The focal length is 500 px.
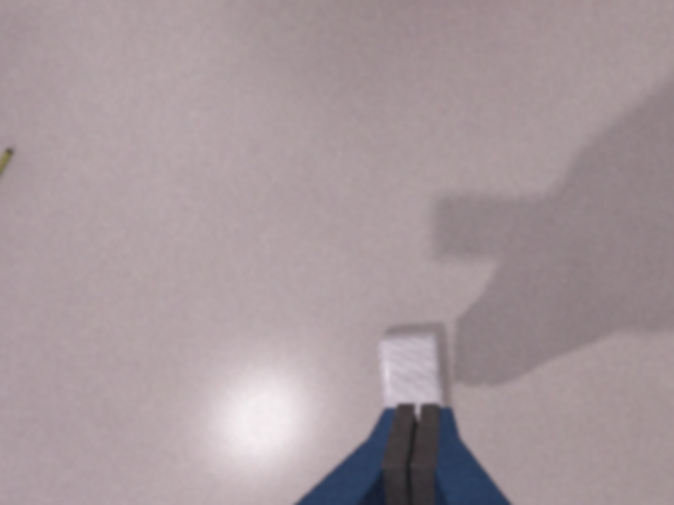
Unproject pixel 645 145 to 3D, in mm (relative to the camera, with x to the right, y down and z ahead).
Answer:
(103, -42, 148)

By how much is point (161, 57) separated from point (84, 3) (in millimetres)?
61

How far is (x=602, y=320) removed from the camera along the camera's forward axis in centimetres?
15.6

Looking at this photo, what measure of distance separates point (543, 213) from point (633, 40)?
0.073 metres

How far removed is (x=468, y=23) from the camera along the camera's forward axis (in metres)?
0.160

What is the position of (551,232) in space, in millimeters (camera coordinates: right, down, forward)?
(71, -8, 158)

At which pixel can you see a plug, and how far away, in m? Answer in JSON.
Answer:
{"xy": [410, 368], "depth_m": 0.165}

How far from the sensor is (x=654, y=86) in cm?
14.6

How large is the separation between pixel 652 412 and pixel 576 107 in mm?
115

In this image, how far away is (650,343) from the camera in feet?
0.497

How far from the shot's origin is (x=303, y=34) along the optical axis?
0.570 ft

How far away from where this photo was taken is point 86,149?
0.199 m

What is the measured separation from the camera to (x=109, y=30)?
0.194m

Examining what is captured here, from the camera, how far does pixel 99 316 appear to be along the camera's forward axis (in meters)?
0.203
